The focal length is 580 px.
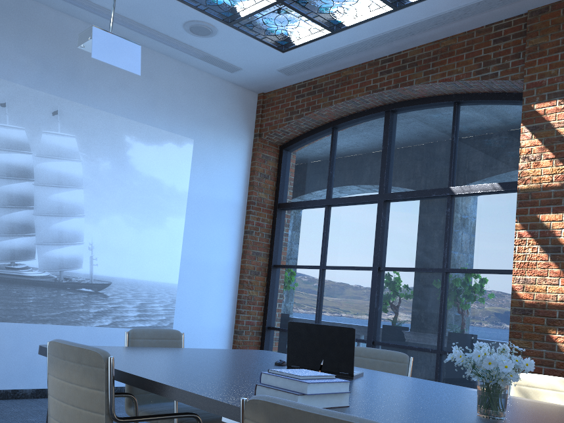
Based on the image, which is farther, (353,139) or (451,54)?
(353,139)

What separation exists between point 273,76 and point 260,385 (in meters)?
5.75

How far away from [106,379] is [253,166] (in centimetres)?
566

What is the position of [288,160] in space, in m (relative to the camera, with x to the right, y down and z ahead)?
(0.08, -0.69, 8.10)

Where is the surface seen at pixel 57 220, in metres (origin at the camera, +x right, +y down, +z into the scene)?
(-2.34, 0.09, 6.05)

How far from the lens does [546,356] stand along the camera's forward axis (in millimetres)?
4657

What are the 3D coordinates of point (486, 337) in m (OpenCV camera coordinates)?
(1.97, 1.21, 5.55)

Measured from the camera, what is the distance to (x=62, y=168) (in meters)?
6.13

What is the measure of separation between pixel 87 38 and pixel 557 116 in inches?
161

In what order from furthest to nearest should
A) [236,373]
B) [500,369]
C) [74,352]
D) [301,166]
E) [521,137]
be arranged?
[301,166], [521,137], [236,373], [74,352], [500,369]

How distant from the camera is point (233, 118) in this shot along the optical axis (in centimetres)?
774

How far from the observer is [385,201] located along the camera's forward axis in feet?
22.0

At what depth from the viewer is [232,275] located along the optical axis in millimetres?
7586

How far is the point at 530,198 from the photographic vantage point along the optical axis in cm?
501

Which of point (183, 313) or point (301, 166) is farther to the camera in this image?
point (301, 166)

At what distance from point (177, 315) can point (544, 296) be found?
4.11 metres

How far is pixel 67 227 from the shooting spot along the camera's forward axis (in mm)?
6120

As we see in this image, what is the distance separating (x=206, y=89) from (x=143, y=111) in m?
0.98

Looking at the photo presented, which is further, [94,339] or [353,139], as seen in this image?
[353,139]

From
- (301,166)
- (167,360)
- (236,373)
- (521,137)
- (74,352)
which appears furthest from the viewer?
(301,166)

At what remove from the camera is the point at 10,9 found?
19.3ft

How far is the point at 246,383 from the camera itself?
257 cm

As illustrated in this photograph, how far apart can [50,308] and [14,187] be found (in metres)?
1.28
